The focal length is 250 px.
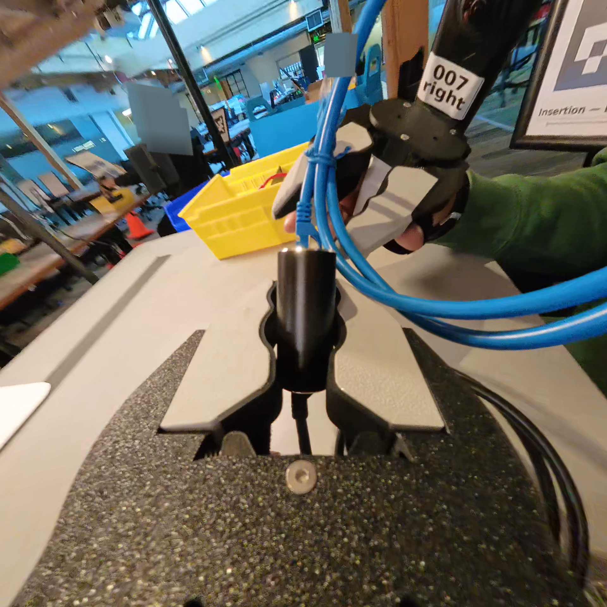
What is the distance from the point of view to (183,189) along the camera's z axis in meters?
1.98

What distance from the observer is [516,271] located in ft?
0.94

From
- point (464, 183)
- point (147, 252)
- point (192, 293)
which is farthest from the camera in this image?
point (147, 252)

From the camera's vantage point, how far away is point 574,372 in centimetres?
17.8

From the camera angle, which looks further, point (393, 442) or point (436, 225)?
point (436, 225)

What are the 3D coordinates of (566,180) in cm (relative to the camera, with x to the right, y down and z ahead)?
(26.5, -12.4, 25.7)

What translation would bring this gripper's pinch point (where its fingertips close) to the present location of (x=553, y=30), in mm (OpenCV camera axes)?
(428, -456, 292)

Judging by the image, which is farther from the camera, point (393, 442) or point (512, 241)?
point (512, 241)

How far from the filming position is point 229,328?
0.09 meters

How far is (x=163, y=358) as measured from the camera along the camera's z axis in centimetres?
32.9

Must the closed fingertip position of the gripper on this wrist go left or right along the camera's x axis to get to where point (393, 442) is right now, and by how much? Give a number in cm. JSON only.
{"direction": "right", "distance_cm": 2.3}

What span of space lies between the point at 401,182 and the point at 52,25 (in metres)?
7.65

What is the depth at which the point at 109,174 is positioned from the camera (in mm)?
2396

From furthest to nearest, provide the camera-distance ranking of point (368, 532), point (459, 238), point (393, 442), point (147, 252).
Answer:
point (147, 252), point (459, 238), point (393, 442), point (368, 532)

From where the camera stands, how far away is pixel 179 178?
74.33 inches

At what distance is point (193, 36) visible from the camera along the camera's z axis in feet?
16.11

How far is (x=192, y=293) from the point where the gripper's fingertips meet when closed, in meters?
0.34

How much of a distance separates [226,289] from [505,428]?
0.36 meters

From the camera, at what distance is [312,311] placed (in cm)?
8.9

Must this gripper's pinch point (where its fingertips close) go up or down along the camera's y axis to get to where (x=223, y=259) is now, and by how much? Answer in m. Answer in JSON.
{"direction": "up", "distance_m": 0.074}

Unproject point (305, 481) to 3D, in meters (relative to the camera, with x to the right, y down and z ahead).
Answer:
(0.000, 0.036, 0.052)

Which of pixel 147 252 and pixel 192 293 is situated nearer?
pixel 192 293

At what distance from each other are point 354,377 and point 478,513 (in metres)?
0.04

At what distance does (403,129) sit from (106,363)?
0.44 meters

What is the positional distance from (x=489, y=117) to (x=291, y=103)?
10.722 ft

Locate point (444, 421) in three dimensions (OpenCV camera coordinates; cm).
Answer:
(3.5, 2.9, 6.3)

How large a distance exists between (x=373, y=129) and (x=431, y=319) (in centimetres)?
15.1
